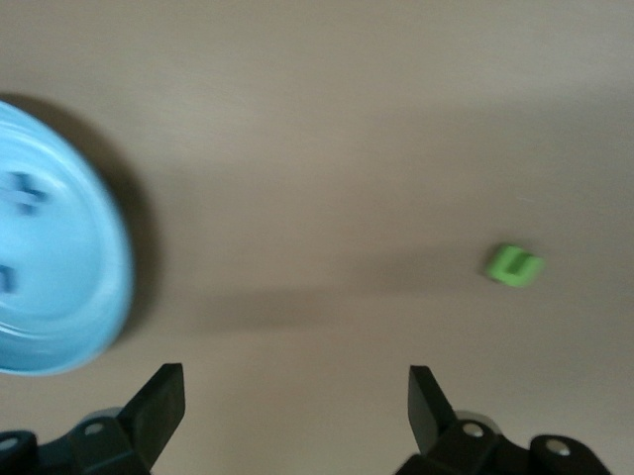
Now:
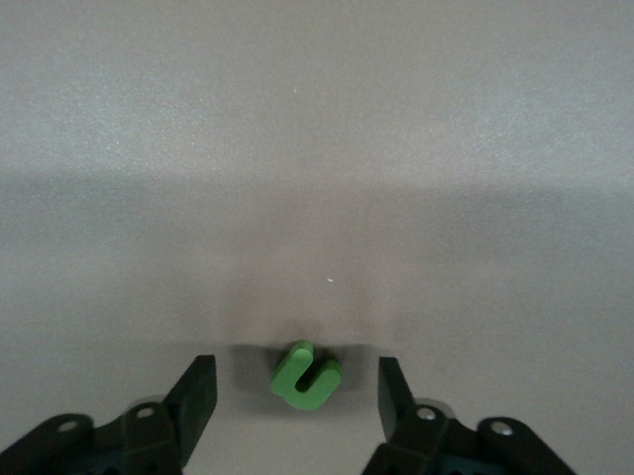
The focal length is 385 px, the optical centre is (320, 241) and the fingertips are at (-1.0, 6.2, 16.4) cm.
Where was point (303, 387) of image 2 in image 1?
[511, 271]
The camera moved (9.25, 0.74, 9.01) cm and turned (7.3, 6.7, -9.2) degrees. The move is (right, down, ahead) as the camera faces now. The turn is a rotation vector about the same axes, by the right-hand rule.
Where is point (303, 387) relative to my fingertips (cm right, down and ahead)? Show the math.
Match in image 1: (511, 271)
Lens distortion: small
Without the rotation = (511, 271) rotated by (-7.3, -6.7, 9.2) degrees = (451, 344)
Parallax in x = 451 − 303 = 148 px
Pixels from centre = 451 − 320 = 131 px
Depth = (focal length × move right − pixels from centre × move ahead) / parallax = (385 × 9.25 − 131 × 9.01) / 148 = (3561.25 − 1180.31) / 148 = 2380.94 / 148 = 16.1 cm
Right of the camera = (x − centre x) × depth / focal length = (303 − 320) × 16.1 / 385 = -0.7 cm
Down from the camera = (y − centre y) × depth / focal length = (387 − 241) × 16.1 / 385 = 6.1 cm
From the fingertips = (right, down, depth) − fingertips = (-0.7, 6.1, 16.1) − (-1.0, 6.2, 16.4) = (0.3, -0.1, -0.3) cm
If I closed now, would that point be between the fingertips? yes
